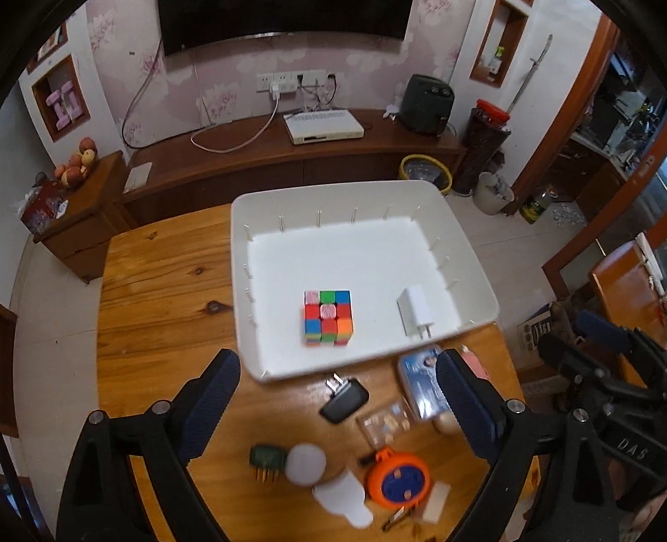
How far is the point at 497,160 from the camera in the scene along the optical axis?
51.42 inches

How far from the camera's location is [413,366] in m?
0.288

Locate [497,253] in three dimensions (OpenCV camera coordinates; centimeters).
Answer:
(93.4, -10.9, 128.3)

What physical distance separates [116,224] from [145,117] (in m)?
0.545

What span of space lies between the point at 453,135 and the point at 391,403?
4.715 feet

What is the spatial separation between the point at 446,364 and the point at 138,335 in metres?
0.396

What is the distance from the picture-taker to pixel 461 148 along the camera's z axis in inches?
45.06

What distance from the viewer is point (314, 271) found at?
0.378m

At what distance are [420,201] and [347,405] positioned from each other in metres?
0.329

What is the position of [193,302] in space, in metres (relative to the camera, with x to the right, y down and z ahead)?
(-0.201, 0.043, 0.337)

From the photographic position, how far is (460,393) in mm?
81

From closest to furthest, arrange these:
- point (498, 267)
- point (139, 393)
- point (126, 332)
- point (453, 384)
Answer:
point (453, 384), point (139, 393), point (126, 332), point (498, 267)

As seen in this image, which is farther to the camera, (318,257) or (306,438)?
(318,257)

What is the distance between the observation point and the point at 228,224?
0.410 metres

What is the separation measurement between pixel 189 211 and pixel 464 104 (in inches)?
62.72

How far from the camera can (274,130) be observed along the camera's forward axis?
1045 mm

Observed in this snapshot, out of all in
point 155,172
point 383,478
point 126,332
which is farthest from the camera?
point 155,172

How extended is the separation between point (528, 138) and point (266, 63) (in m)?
1.459

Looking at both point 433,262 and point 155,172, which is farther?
point 155,172

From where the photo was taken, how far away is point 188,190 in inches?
37.45

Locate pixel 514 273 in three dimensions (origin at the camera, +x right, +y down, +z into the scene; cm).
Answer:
(102.0, 0.4, 122.7)

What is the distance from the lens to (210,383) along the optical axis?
0.080m

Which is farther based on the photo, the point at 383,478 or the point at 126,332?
the point at 126,332
